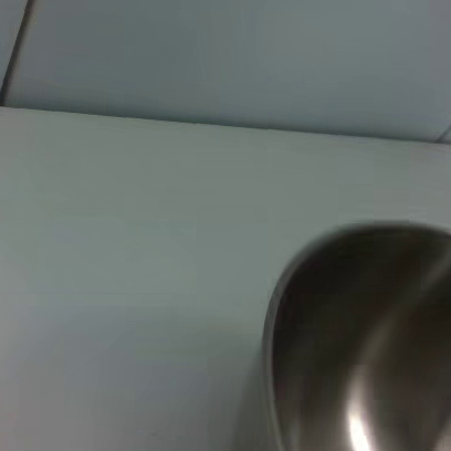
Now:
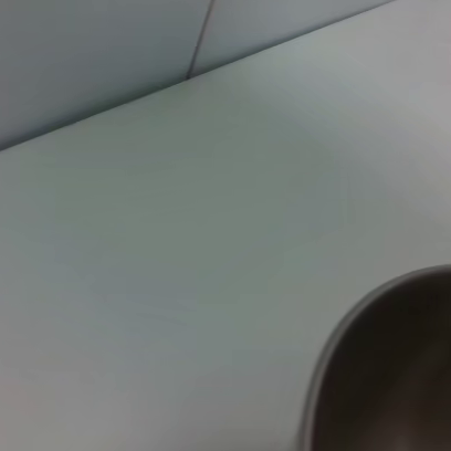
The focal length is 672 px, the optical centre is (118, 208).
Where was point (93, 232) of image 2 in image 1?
[353, 209]
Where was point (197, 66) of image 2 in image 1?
[446, 138]
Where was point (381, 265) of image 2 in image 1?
out of view
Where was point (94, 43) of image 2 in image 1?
[390, 80]
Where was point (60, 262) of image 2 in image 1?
[327, 217]
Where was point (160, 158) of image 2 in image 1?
[409, 186]
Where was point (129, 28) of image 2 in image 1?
[419, 80]
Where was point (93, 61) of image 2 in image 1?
[382, 94]
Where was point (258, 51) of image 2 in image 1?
out of view
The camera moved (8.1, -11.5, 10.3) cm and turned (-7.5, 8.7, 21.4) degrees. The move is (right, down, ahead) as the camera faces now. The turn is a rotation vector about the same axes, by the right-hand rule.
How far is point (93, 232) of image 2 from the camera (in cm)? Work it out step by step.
Same point in image 1: (353, 209)
Lens distortion: small
Without the rotation = (353, 209) rotated by (7.5, -8.7, -21.4) degrees = (217, 58)
Shift in y = 58 - 232 = -174 px
Pixels from centre = 58 - 208 = -150 px
Depth = (focal length × move down - pixels from centre × move ahead) / shift = (672 × (-11.5) - (-150) × 10.3) / (-174) = (-7728 - (-1545)) / (-174) = -6183 / (-174) = 35.5 cm
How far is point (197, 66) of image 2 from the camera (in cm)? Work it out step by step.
Same point in image 1: (446, 138)
Lens distortion: small
Without the rotation = (446, 138) rotated by (7.5, -8.7, -21.4) degrees = (276, -39)
Shift in y = -39 - 66 = -105 px
Pixels from centre = -39 - 208 = -247 px
Depth = (focal length × move down - pixels from centre × move ahead) / shift = (672 × (-11.5) - (-247) × 10.3) / (-105) = (-7728 - (-2544.1)) / (-105) = -5183.9 / (-105) = 49.4 cm
